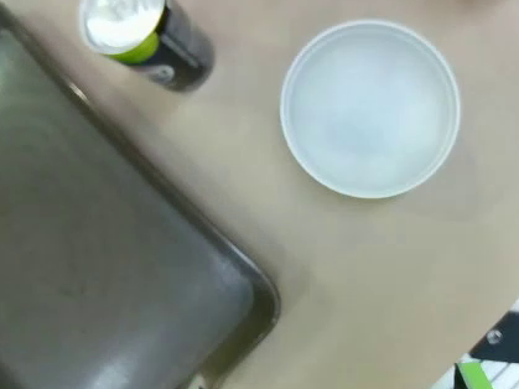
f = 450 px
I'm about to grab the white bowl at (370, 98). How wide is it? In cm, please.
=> That'd be about 11.8 cm.
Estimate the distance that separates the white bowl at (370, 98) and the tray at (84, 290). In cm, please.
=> About 24.8 cm, straight-line.
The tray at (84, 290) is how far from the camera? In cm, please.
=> About 30.4 cm from the camera.
